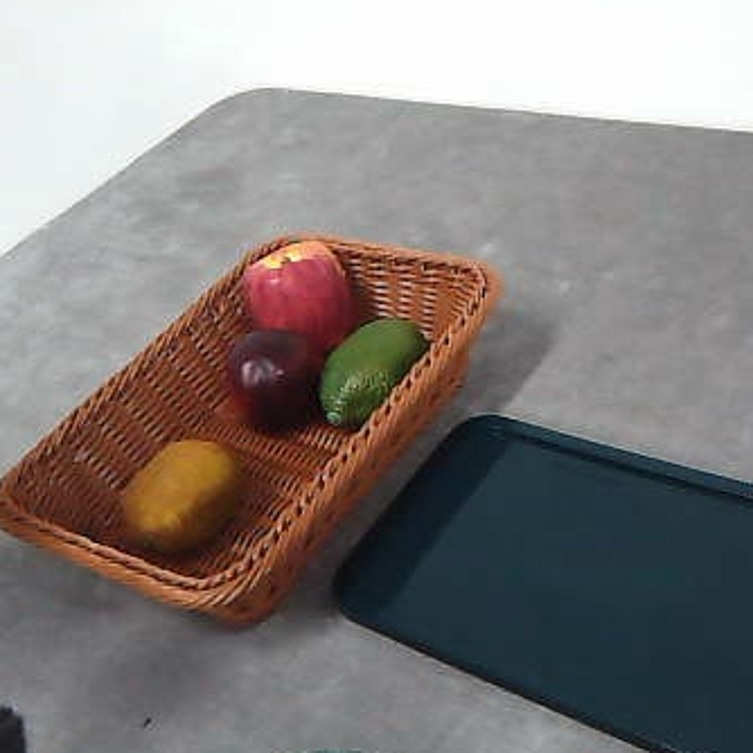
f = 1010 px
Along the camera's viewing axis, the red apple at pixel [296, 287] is 63.9 centimeters out.
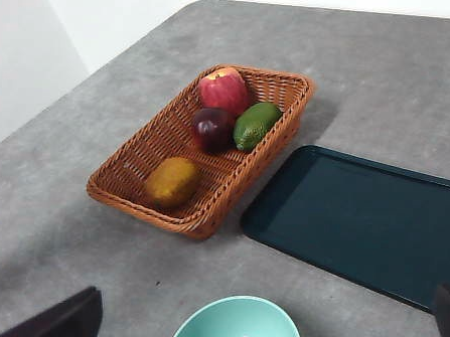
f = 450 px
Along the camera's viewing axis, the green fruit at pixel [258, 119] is 58.9 centimeters out.
